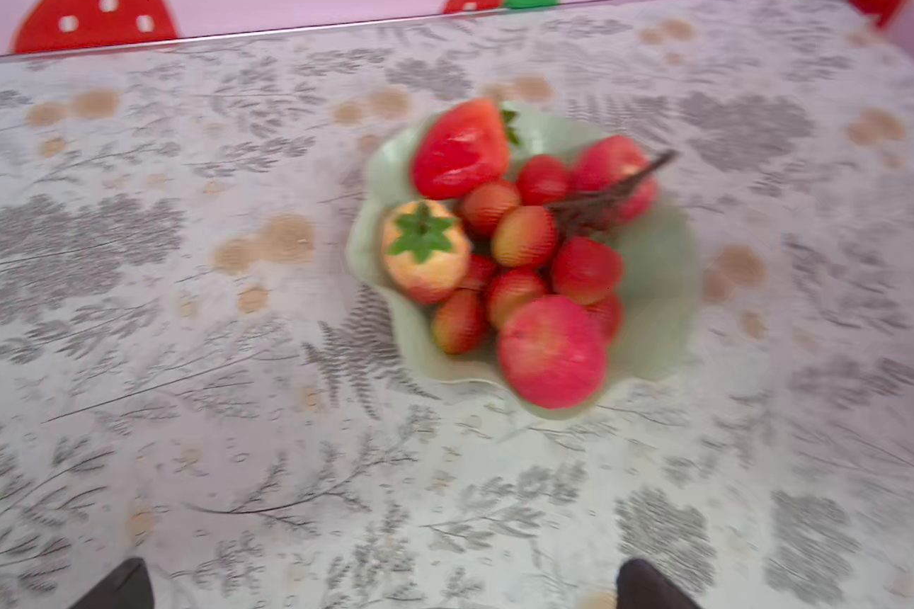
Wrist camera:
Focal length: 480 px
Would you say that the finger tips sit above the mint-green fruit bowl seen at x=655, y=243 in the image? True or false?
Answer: False.
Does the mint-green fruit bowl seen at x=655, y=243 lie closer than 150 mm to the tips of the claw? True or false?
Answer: False.
